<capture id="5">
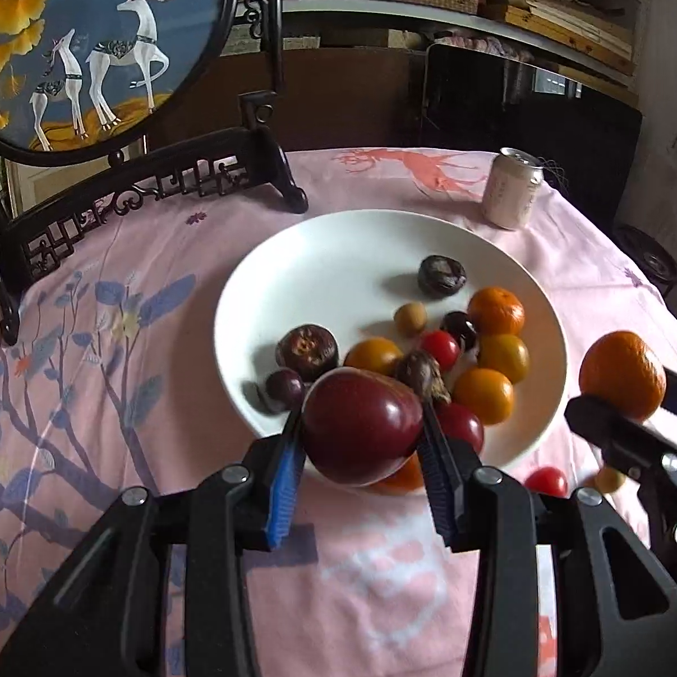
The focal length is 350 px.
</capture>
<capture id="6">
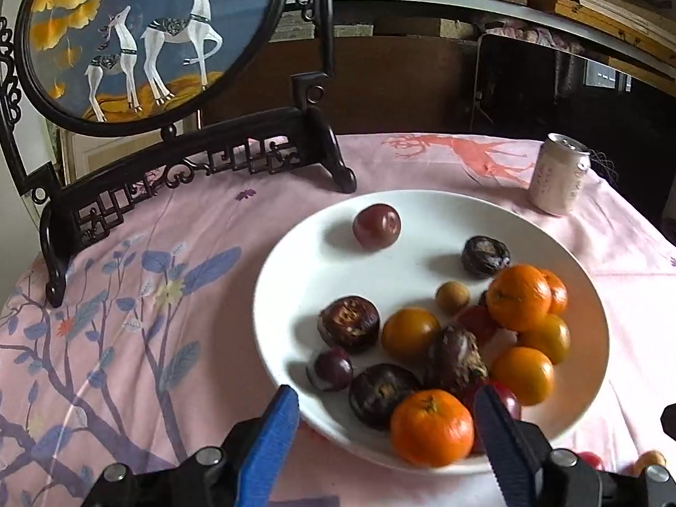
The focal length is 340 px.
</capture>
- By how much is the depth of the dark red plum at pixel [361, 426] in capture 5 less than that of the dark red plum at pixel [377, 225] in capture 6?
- 18.4 cm
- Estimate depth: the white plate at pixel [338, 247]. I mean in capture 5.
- ~30.4 cm
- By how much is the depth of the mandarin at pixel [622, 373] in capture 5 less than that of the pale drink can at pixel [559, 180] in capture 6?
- 24.3 cm
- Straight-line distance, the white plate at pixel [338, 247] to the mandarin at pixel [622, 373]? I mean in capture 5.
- ~25.2 cm
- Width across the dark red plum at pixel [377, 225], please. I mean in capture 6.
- ~4.1 cm
